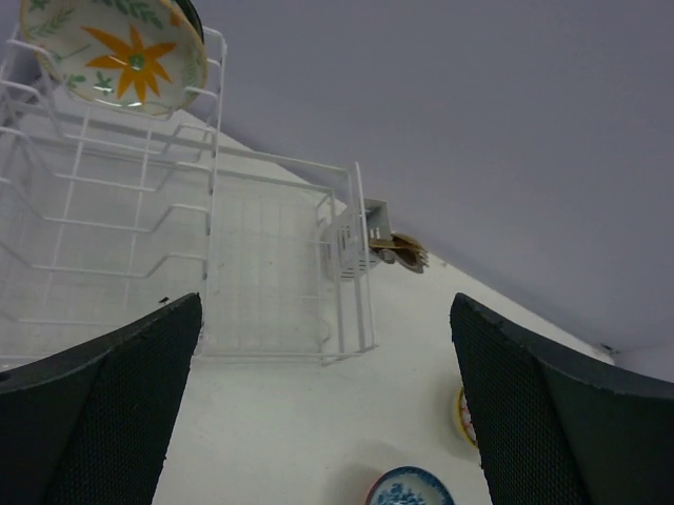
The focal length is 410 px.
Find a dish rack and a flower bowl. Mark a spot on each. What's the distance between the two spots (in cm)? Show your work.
Dish rack: at (212, 264), depth: about 55.2 cm
Flower bowl: at (117, 54), depth: about 33.7 cm
Offset in the image plane: about 18.0 cm
Depth offset = 55.2 - 33.7 = 21.5 cm
Straight-line distance = sqrt(offset in the image plane^2 + depth offset^2) = sqrt(18.0^2 + 21.5^2) = 28.0 cm
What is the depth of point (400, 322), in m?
0.657
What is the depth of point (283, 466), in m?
0.495
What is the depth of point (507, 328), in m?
0.105
